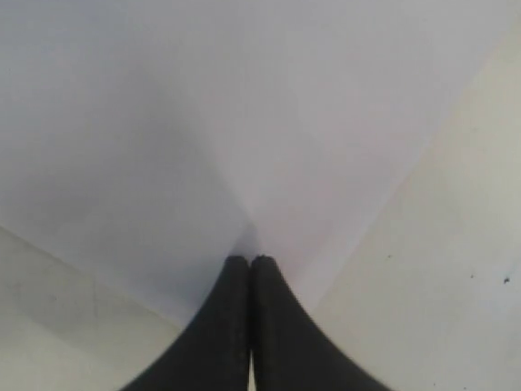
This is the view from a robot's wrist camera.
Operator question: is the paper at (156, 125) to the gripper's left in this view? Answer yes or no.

Yes.

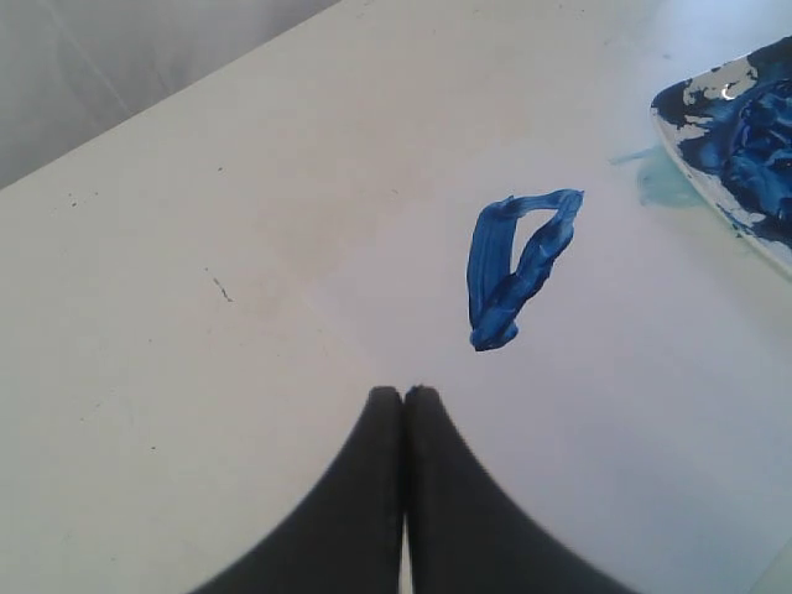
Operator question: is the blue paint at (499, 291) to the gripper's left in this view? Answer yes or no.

No.

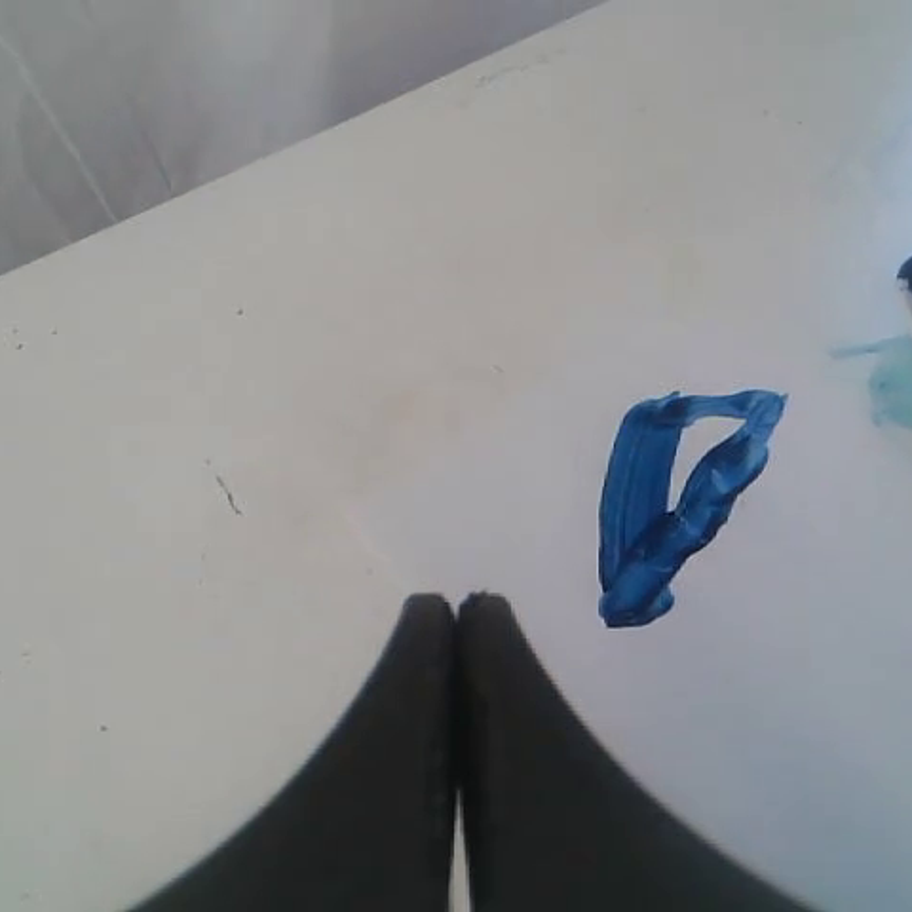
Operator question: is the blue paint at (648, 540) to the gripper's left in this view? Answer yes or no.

No.

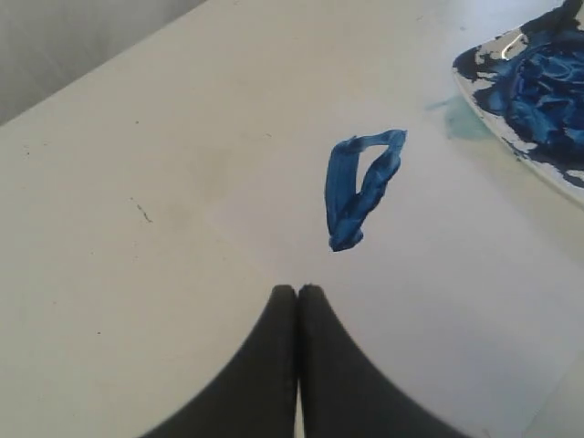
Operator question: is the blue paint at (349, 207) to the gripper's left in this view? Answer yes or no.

No.

